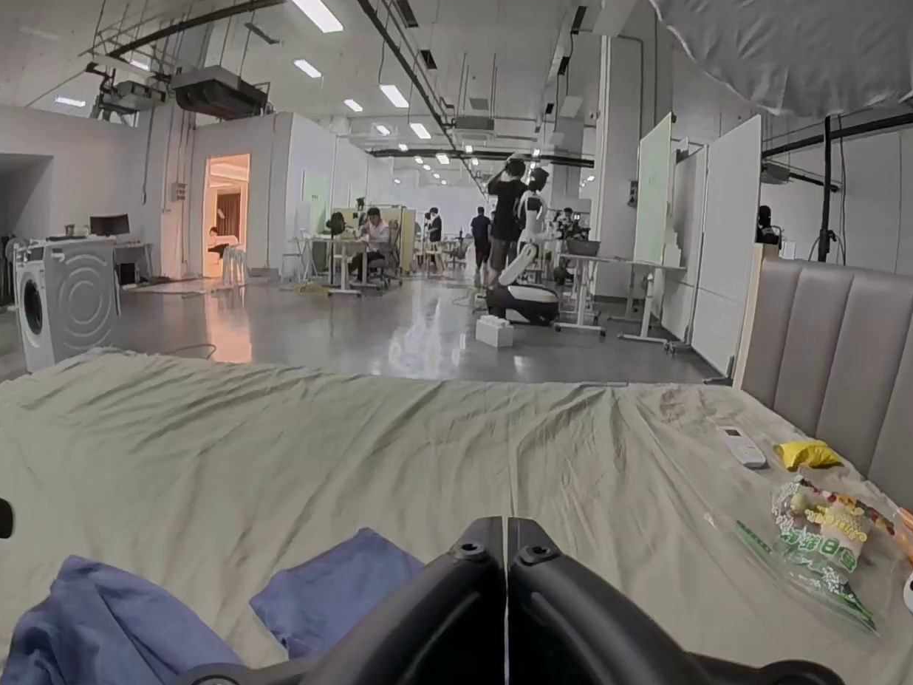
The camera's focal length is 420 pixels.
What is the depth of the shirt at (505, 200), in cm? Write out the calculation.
Actual size ≈ 63.5 cm
Opposite edges: (503, 240), (507, 178)
Size in pixels = sqrt((507 - 503)^2 + (240 - 178)^2) = 62 px
Distance = focal length * actual size / size in pixels = 420 * 63.5 / 62 = 430.2 cm
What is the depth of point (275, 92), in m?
5.970
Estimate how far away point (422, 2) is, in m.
5.254
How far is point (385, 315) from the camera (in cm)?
420.0
